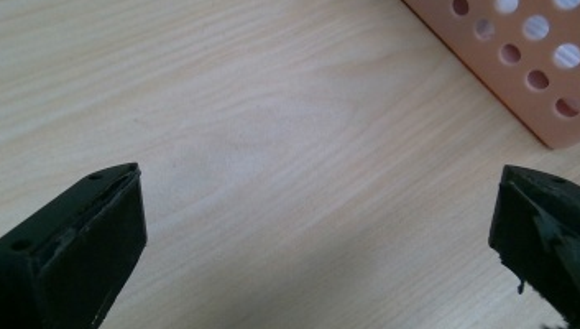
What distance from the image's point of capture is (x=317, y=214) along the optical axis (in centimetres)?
14.2

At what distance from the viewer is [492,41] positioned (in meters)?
0.153

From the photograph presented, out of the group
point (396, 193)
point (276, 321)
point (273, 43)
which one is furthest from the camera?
point (273, 43)

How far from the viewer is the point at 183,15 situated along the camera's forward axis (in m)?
0.174

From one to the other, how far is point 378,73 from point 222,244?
10.6 centimetres

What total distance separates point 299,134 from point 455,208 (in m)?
0.072

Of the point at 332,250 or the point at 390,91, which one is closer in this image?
the point at 332,250

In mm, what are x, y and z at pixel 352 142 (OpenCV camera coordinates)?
(27, -10, 155)

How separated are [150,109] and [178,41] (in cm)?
3.8

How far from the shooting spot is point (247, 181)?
14.4cm

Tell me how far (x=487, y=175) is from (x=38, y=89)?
0.653 feet

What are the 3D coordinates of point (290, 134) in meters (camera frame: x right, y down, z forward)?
(0.000, -0.013, 0.154)

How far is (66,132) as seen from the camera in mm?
145

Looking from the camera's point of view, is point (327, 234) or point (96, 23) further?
point (96, 23)

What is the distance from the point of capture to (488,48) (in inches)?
6.15

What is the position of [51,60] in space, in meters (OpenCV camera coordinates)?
(-0.109, -0.048, 0.158)

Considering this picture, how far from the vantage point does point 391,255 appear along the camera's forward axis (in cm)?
13.8

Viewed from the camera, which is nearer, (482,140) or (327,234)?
(327,234)

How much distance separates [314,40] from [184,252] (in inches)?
4.53

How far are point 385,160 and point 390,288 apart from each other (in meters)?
0.052

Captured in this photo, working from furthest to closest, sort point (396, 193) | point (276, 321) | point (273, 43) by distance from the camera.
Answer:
point (273, 43) → point (396, 193) → point (276, 321)

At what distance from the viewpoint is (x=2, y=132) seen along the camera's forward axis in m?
0.143

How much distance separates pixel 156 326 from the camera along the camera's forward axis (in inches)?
4.81
